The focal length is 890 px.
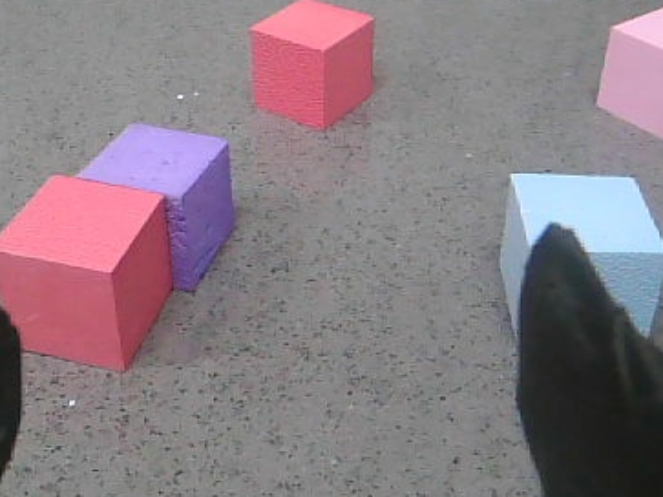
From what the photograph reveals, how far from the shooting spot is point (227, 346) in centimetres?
43.7

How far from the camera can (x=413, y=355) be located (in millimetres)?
434

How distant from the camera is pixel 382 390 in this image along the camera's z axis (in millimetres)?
417

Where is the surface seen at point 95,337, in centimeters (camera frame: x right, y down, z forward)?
(-10.8, 4.0, 41.3)

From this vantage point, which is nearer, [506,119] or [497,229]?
[497,229]

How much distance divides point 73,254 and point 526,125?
0.33 m

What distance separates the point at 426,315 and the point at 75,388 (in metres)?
0.17

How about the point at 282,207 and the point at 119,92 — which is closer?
the point at 282,207

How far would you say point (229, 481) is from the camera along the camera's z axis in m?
0.38

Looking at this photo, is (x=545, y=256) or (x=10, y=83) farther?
(x=10, y=83)

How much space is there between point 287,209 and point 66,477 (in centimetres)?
20.3

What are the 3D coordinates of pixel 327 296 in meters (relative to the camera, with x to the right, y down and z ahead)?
(-0.002, 0.024, 0.465)

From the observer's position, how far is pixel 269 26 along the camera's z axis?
58.3cm

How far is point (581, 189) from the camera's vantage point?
17.25 inches

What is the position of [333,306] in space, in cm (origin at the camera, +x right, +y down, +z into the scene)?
(0.1, 2.9, 46.0)

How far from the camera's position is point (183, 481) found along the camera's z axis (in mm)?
379

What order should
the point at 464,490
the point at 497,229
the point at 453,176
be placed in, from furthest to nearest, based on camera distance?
the point at 453,176
the point at 497,229
the point at 464,490

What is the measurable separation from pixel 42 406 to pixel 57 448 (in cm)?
2.6

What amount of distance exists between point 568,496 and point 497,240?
40.7 cm

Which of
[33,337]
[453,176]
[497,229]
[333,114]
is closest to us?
[33,337]

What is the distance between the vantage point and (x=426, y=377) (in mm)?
424

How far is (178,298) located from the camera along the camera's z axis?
0.46m

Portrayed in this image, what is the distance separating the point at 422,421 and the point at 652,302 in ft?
0.39
